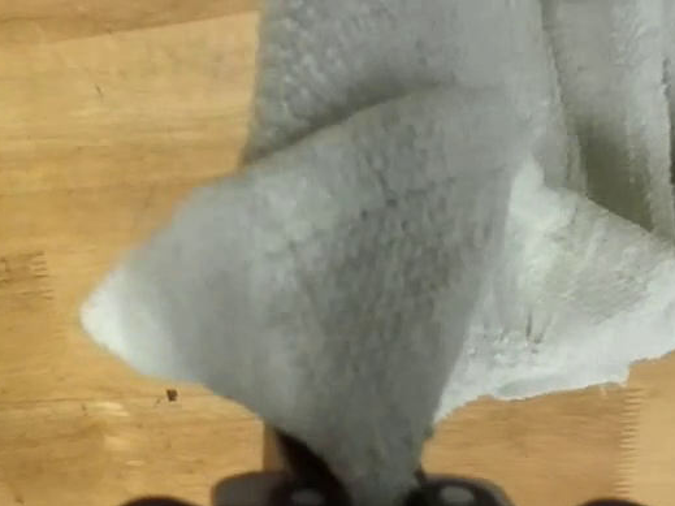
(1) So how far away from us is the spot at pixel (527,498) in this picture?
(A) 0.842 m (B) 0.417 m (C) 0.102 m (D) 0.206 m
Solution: (B) 0.417 m
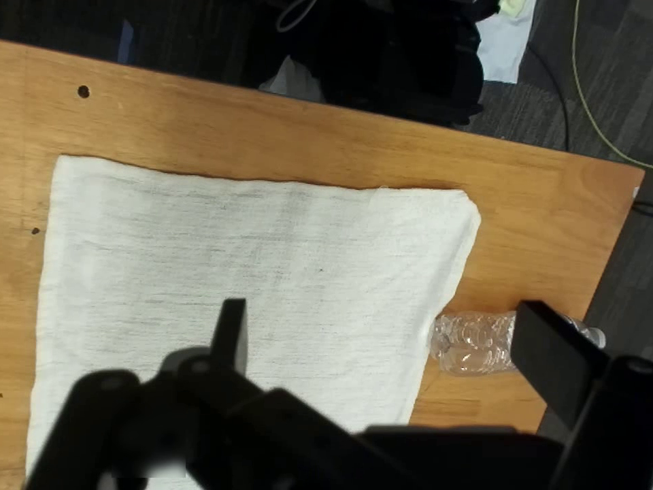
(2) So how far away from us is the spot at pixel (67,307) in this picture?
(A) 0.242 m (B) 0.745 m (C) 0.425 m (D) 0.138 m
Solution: (C) 0.425 m
